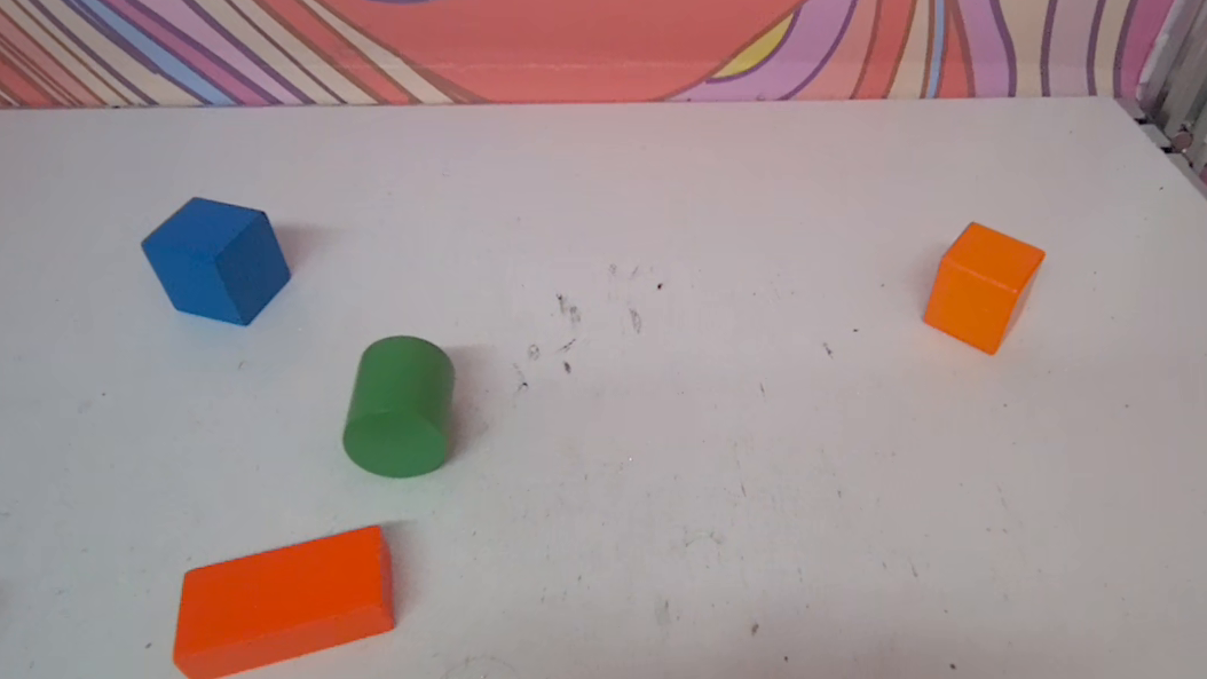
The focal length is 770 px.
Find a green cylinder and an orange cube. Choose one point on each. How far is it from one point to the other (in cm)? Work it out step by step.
Green cylinder: at (401, 403), depth ≈ 23.2 cm
Orange cube: at (983, 286), depth ≈ 28.1 cm
Offset in the image plane ≈ 19.7 cm
Depth offset = 28.1 − 23.2 = 4.9 cm
Straight-line distance = √(offset in the image plane² + depth offset²) = √(19.7² + 4.9²) = 20.3 cm
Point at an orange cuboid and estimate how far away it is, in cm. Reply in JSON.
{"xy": [289, 601], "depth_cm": 20.4}
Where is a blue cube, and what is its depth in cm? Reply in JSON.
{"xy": [217, 259], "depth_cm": 27.1}
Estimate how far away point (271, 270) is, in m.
0.298
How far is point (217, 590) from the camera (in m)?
0.206
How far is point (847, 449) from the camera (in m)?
0.261
